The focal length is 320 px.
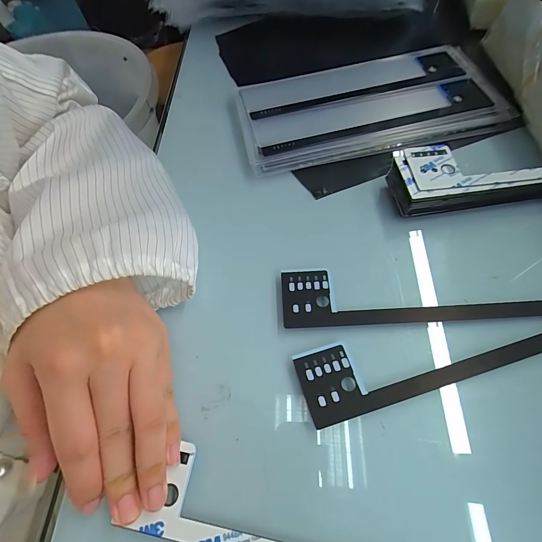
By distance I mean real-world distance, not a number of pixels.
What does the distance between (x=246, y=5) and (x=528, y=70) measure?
0.306 metres

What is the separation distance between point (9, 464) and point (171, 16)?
517 mm

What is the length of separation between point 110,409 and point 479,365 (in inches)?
8.49

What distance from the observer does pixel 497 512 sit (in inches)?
6.82

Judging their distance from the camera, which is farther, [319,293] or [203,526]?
[319,293]

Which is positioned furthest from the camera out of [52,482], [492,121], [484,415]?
[492,121]

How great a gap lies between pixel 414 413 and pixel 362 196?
0.170 metres

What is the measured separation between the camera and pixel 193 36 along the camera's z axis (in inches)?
15.99

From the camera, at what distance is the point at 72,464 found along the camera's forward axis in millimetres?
155

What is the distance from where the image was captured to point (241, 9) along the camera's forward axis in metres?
0.392

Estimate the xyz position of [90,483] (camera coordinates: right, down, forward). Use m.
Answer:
(-0.091, 0.107, 0.162)

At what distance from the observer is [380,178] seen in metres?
0.279

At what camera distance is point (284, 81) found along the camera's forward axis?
33.5cm

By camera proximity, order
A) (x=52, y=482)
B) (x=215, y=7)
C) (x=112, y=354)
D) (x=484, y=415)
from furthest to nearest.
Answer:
1. (x=215, y=7)
2. (x=52, y=482)
3. (x=484, y=415)
4. (x=112, y=354)

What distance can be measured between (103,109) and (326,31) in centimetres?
31.7

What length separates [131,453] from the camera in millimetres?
174

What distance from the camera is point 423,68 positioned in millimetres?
327

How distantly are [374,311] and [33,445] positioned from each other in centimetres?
21.4

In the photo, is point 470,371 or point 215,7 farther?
point 215,7

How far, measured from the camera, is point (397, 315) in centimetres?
21.9

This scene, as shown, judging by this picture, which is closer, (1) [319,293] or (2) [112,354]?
(2) [112,354]

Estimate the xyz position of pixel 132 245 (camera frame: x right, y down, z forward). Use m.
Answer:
(-0.085, -0.016, 0.197)

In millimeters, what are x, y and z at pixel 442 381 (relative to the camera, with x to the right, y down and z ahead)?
(105, 68, 198)
